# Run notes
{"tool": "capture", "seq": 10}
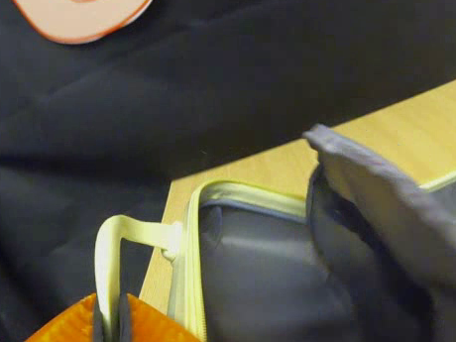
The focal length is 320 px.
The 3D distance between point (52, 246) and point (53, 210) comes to 0.112 m.
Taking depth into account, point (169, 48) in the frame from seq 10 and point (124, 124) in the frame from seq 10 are 0.202 m apart.
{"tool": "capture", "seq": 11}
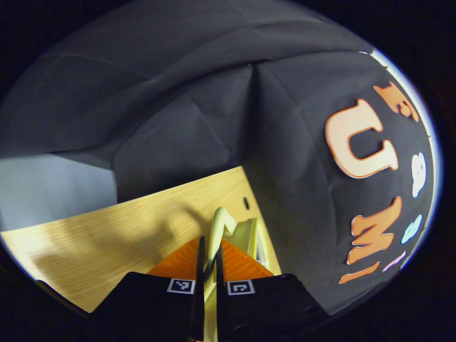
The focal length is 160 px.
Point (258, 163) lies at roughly 0.651 m from the camera.
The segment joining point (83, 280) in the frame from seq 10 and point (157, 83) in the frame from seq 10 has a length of 0.576 m.
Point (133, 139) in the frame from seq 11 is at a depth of 0.629 m.
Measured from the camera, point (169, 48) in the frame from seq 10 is 0.520 m away.
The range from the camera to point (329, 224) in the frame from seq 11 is 0.533 m.
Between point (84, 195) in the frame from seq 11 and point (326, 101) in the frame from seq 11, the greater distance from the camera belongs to point (84, 195) in the frame from seq 11.
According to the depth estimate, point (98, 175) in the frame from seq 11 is 0.659 m from the camera.
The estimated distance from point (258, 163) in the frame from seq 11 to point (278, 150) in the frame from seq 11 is 0.107 m.
